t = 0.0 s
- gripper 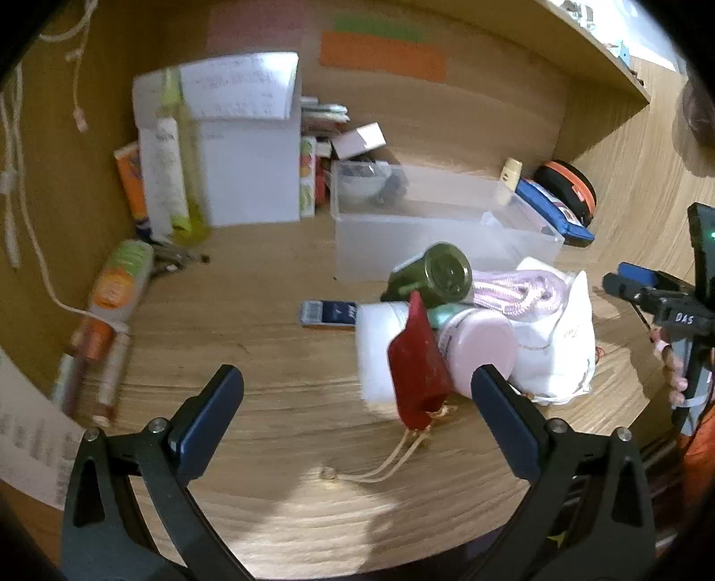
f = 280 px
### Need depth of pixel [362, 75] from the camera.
around 33.4 centimetres

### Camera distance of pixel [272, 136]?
around 27.2 centimetres

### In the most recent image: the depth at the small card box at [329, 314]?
around 22.7 centimetres

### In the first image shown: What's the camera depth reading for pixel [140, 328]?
around 19.4 centimetres

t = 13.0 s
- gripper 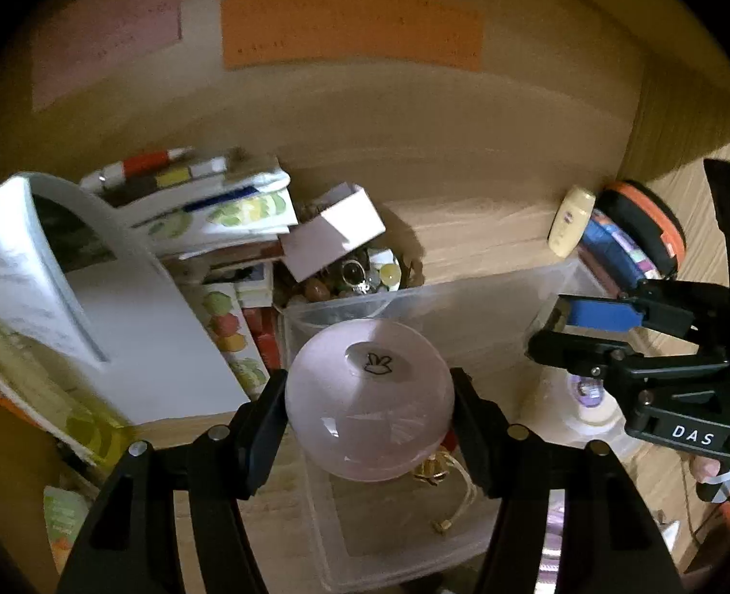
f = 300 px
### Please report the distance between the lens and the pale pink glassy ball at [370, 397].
around 8.4 centimetres

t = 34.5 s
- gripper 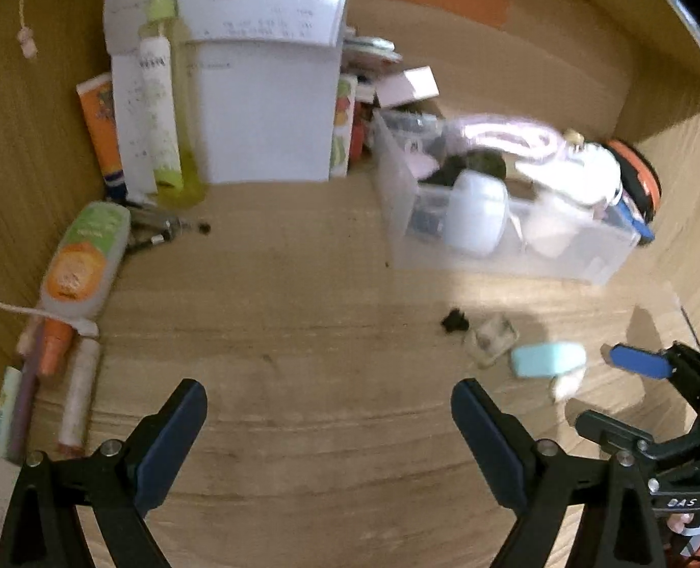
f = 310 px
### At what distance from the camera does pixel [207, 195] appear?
around 27.0 centimetres

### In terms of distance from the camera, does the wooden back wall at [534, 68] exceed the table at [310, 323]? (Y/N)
Y

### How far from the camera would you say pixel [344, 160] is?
around 30.7 centimetres

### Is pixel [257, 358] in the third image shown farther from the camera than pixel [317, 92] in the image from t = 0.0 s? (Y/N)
N

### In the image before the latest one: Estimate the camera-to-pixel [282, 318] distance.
around 17.7 centimetres

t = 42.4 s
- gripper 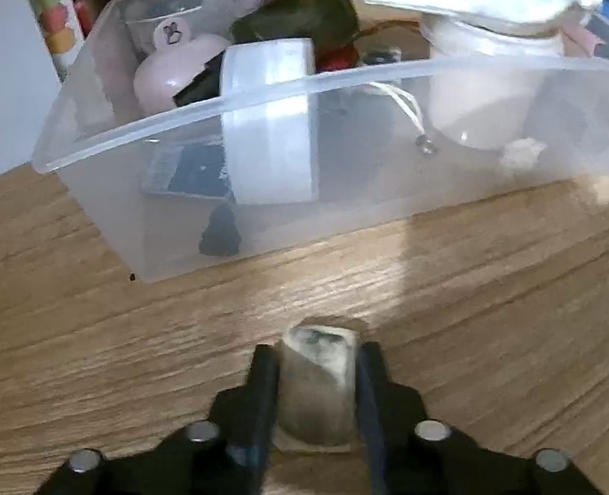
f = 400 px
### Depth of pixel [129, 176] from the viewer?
around 10.4 centimetres

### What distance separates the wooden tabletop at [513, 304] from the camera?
around 13.6 centimetres

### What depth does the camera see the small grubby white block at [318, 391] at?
around 11.3 centimetres

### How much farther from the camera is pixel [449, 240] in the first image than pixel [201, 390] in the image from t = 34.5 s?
15.1 centimetres

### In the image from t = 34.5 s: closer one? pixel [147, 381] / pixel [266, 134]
pixel [147, 381]

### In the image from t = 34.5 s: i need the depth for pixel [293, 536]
around 10.6 centimetres

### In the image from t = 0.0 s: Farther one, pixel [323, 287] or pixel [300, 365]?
pixel [323, 287]

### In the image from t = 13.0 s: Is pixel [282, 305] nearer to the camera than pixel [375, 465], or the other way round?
pixel [375, 465]

